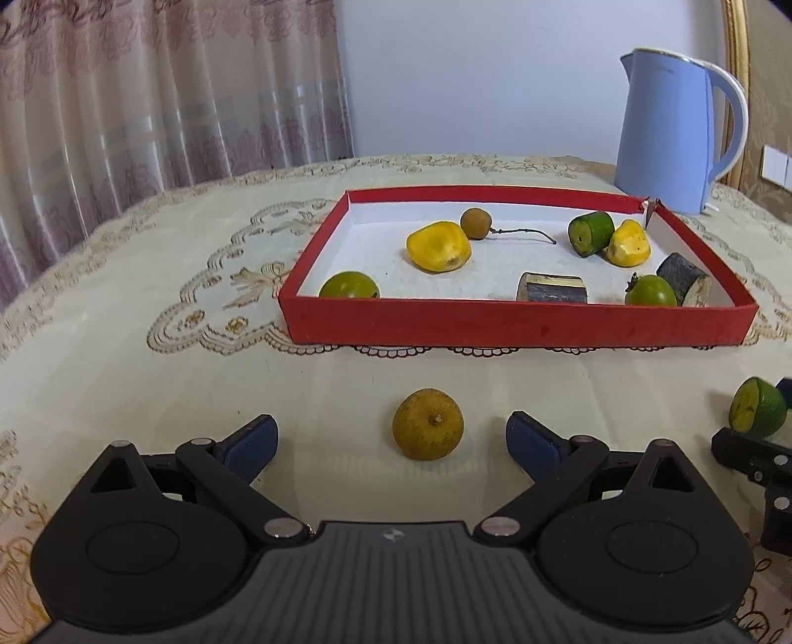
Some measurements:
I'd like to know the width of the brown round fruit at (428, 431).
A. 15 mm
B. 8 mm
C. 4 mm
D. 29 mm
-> D
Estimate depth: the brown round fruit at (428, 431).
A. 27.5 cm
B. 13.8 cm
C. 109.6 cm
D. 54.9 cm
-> B
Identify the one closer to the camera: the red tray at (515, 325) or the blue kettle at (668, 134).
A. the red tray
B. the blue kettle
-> A
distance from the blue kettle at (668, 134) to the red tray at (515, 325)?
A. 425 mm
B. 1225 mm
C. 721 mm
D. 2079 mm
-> A
